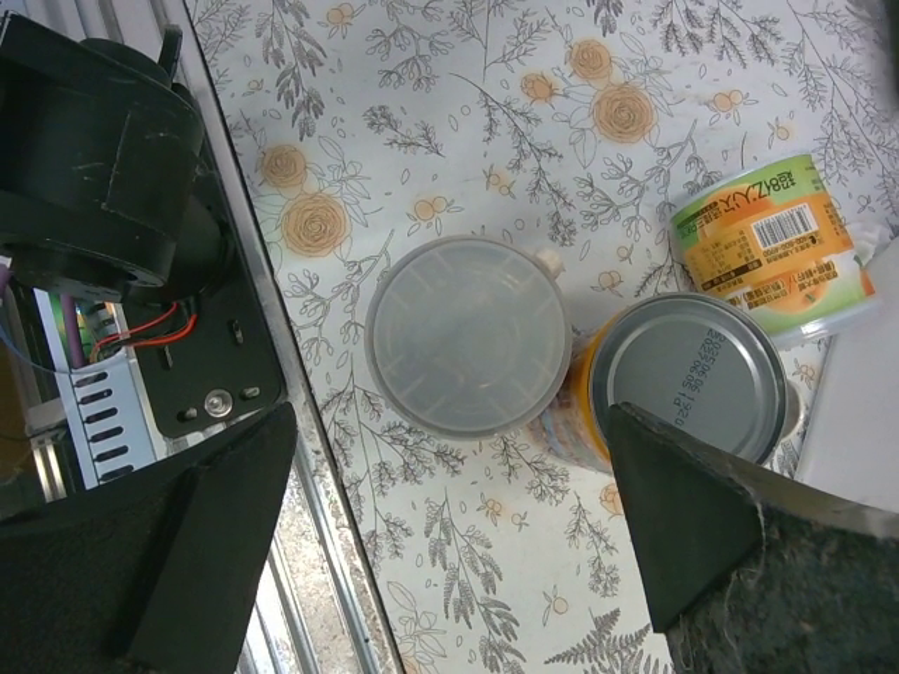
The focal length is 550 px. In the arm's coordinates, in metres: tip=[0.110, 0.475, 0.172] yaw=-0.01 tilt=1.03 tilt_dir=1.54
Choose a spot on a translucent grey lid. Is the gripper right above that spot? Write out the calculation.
Translucent grey lid: pixel (469, 333)
Going straight down, the gripper lands at: (450, 414)
Error right in the image ~ 0.006 m
Error up in the image ~ 0.025 m
Image right, in the arm's axes = (cos(yaw), sin(yaw)) = (cos(-0.01), sin(-0.01)) = (1.000, -0.010)
Image up, in the arm's axes = (-sin(yaw), cos(yaw)) = (0.010, 1.000)
Move = error right * image right + error up * image up = 0.006 * (1.000, -0.010) + 0.025 * (0.010, 1.000) = (0.006, 0.025) m
Goal = tip + move = (0.110, 0.475) + (0.006, 0.025) = (0.116, 0.500) m
Length of the move = sqrt(0.006**2 + 0.025**2) = 0.026 m
Lined up (within 0.02 m)? 0.026 >= 0.02, so no
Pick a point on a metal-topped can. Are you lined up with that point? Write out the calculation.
Metal-topped can: pixel (684, 357)
Going straight down, the gripper lands at: (450, 414)
Error right in the image ~ 0.075 m
Error up in the image ~ 0.019 m
Image right, in the arm's axes = (cos(yaw), sin(yaw)) = (cos(-0.01), sin(-0.01)) = (1.000, -0.010)
Image up, in the arm's axes = (-sin(yaw), cos(yaw)) = (0.010, 1.000)
Move = error right * image right + error up * image up = 0.075 * (1.000, -0.010) + 0.019 * (0.010, 1.000) = (0.075, 0.018) m
Goal = tip + move = (0.110, 0.475) + (0.075, 0.018) = (0.185, 0.493) m
Length of the move = sqrt(0.075**2 + 0.018**2) = 0.077 m
Lined up (within 0.02 m)? 0.077 >= 0.02, so no
